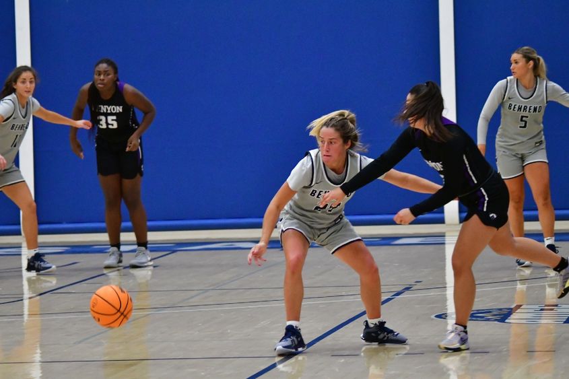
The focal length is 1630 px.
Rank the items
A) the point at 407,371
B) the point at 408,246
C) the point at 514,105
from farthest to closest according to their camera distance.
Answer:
the point at 408,246, the point at 514,105, the point at 407,371

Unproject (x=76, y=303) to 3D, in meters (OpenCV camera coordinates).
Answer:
(-1.66, 0.91, 13.06)

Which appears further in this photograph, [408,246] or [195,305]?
[408,246]

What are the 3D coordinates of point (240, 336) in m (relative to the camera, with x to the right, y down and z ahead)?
(-0.27, 0.93, 10.26)

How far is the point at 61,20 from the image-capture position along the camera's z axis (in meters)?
23.4

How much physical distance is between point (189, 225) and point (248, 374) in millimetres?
14888

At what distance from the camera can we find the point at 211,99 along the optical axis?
75.5ft

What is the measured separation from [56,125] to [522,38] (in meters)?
6.74

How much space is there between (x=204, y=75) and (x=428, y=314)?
1227 centimetres

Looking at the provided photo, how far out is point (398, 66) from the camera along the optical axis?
73.8 ft

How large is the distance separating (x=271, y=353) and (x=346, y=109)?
13.2 m

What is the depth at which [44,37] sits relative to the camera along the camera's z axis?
2342 cm

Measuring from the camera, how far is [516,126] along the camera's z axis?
14836 millimetres

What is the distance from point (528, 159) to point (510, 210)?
1.81ft

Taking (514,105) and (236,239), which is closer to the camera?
(514,105)

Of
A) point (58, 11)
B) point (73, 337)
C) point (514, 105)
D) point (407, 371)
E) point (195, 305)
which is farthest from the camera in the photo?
point (58, 11)

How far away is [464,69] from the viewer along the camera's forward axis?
2220 centimetres

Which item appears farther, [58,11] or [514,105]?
[58,11]

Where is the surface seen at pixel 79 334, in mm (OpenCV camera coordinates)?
(-1350, 956, 10742)

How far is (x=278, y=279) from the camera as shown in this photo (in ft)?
48.0

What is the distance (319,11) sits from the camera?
22.6 m

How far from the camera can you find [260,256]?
9.30 m

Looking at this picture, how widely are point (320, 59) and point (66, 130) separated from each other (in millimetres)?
3827
